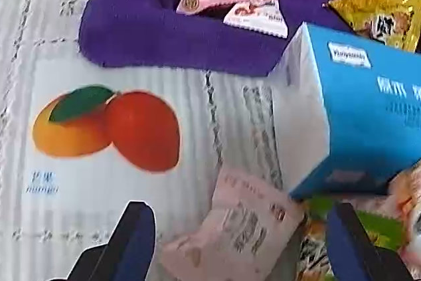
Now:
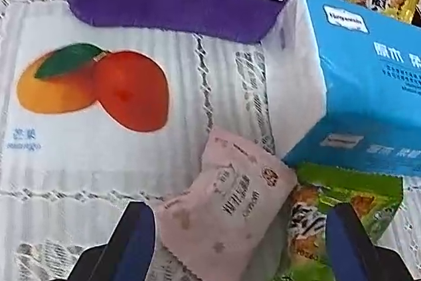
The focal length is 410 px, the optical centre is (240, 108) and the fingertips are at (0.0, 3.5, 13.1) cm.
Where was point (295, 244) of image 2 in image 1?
[302, 278]
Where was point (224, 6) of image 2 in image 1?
[230, 45]
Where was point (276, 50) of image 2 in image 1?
[282, 86]
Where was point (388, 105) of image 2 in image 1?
[391, 140]
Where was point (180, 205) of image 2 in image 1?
[192, 243]
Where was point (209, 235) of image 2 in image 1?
[220, 271]
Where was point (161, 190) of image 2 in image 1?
[174, 228]
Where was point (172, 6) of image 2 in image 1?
[179, 47]
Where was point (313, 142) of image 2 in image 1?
[319, 178]
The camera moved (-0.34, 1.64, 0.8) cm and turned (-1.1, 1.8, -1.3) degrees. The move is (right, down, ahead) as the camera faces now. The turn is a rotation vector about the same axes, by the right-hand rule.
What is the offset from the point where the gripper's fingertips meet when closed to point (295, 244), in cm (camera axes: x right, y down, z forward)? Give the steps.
In image 1: (302, 278)
Lens distortion: too large to triangulate
Depth ≈ 17.5 cm
Right of the camera ≈ 2.5 cm
Down from the camera ≈ 6.1 cm
Offset = (right, down, depth) − fingertips = (2.5, 6.1, 17.5) − (0.0, 3.5, 13.1) = (2.5, 2.6, 4.4) cm
Between the fingers? no
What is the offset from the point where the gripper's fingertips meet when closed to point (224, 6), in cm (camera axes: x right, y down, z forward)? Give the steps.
In image 1: (230, 45)
Lens distortion: small
Corrected for the turn = (230, 45) rotated by (1.1, -1.8, 1.3) degrees = (219, 36)
Disparity in y = 36 − 6 = 30 px
Pixels from centre = 36 − 108 = -72 px
Depth = (focal length × move down − pixels from centre × move ahead) ÷ disparity = (410 × 1.64 − (-72) × 0.8) ÷ 30 = (672.4 − (-57.6)) ÷ 30 = 730 ÷ 30 = 24.3 cm
Right of the camera ≈ -1.0 cm
Down from the camera ≈ -6.2 cm
Offset = (right, down, depth) − fingertips = (-1.0, -6.2, 24.3) − (0.0, 3.5, 13.1) = (-1.0, -9.7, 11.2) cm
Between the fingers? no
